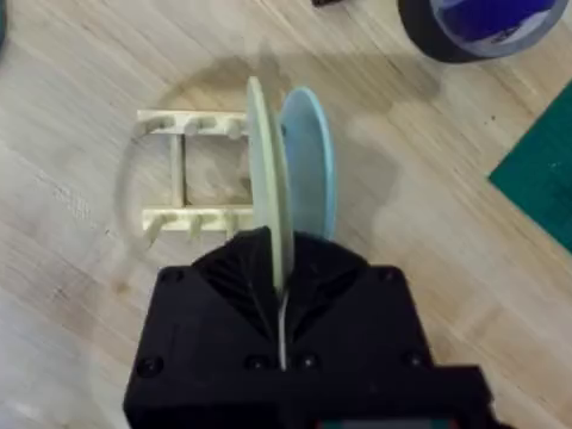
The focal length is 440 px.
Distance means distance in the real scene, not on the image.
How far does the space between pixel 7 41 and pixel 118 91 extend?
2.93 inches

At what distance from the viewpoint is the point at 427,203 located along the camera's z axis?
34.1 cm

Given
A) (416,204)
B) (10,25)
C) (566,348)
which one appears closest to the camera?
(10,25)

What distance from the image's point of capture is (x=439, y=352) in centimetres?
37.5

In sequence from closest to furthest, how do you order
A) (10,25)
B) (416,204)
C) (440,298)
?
(10,25)
(416,204)
(440,298)

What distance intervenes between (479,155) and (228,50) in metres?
0.203

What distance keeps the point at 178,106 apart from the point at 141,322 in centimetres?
16.7

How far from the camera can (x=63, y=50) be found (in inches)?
11.13

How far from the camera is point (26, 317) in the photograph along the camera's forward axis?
12.77 inches

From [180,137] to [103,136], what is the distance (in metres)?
0.054

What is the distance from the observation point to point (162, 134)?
303 millimetres

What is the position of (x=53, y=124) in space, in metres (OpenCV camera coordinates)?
(-0.159, -0.062, 0.293)

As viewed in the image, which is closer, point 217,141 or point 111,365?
point 217,141

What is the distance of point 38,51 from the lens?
0.281 m

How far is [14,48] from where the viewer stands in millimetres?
279

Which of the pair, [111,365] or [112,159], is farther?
[111,365]

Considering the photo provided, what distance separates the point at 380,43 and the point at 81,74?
206 millimetres

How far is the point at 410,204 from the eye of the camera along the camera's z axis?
1.113 ft

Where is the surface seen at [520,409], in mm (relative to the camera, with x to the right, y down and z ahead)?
(212, 177, 401)

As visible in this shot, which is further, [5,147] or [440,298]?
[440,298]

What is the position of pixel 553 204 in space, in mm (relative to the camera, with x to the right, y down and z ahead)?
(213, -8, 351)

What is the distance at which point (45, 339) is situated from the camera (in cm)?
33.0
